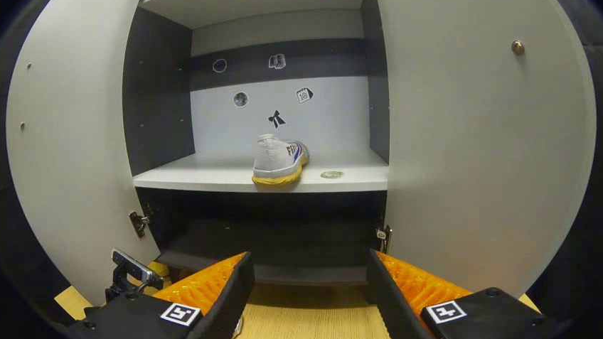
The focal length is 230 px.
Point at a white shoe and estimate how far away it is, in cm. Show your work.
Pixel: (281, 154)
Endpoints: (255, 157), (301, 166)
Size in the image = sqrt((301 - 255)**2 + (166 - 157)**2) = 47 px
Physical size ~ 6.4 cm
Depth = focal length * physical size / size in the image = 230 * 6.4 / 47 = 31.3 cm
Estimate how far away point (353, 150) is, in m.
0.55
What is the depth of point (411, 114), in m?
0.22
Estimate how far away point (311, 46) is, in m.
0.51
